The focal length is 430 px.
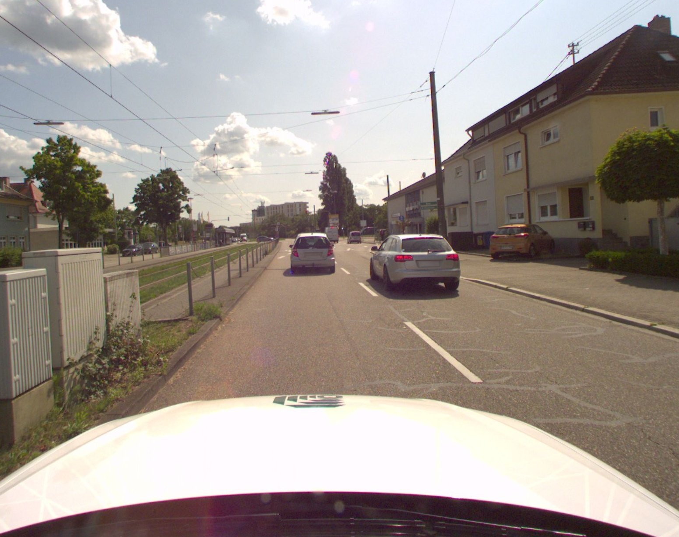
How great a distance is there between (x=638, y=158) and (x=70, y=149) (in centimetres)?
4740

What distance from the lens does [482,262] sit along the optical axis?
19.3 metres

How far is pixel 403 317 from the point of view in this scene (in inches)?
305

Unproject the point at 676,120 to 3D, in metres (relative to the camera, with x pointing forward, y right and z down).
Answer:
(18.79, 13.98, -6.19)

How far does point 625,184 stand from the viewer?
12320 mm

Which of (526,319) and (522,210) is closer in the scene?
(526,319)

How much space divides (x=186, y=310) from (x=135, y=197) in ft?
221

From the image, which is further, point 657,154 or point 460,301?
point 657,154

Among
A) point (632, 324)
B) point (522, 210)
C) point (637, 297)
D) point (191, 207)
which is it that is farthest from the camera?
point (191, 207)

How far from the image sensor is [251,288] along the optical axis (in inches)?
470

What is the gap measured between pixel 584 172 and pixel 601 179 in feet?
22.3

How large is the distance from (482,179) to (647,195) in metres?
17.7

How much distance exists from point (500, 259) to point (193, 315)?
16.1 meters

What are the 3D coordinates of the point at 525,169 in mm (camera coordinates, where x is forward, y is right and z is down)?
(23799, 9933, -5343)

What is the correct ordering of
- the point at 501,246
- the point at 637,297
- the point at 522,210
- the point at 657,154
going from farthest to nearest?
the point at 522,210
the point at 501,246
the point at 657,154
the point at 637,297

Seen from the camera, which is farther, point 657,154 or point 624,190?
point 624,190

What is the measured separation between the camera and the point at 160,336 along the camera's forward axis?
553 centimetres

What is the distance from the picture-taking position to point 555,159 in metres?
21.1

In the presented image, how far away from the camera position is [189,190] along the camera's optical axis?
72632 mm

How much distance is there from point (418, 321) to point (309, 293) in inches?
156

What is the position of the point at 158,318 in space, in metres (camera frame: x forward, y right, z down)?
(7.24, -3.17, 0.86)

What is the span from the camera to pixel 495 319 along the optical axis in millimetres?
7555

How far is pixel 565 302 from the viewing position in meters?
8.93
